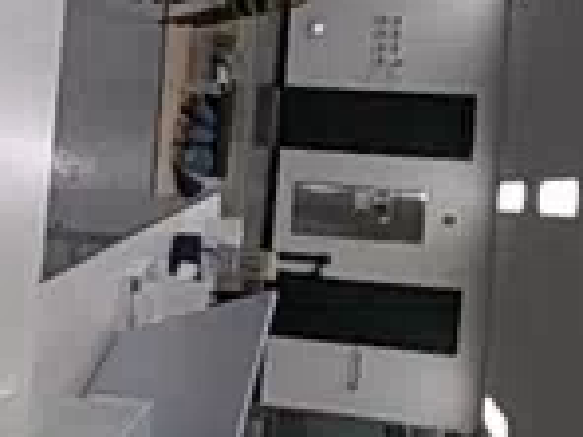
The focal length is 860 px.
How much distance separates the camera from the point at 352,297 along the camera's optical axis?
403.97 inches

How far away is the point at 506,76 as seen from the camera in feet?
32.56

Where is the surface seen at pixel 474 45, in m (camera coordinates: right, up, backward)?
(2.014, 1.970, -9.885)

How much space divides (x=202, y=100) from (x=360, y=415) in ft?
20.32

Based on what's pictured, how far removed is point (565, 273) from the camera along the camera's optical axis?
285.84 inches

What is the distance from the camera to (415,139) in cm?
1002.1

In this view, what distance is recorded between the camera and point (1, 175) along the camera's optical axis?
49.2 cm

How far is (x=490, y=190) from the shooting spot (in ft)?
32.94

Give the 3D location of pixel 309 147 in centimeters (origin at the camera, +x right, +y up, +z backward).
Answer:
(16.8, 83.8, -1004.6)

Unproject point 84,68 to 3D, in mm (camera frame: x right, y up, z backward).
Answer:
(-863, 624, -3437)

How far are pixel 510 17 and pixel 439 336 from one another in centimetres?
370.7

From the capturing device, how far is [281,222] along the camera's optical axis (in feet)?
33.53

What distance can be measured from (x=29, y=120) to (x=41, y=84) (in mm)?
30

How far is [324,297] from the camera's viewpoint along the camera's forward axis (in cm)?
1027.3

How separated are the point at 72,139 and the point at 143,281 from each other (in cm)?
223.0

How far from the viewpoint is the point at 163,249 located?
1541 millimetres

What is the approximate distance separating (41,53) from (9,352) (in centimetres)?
19.5

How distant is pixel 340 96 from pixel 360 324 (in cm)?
268.1
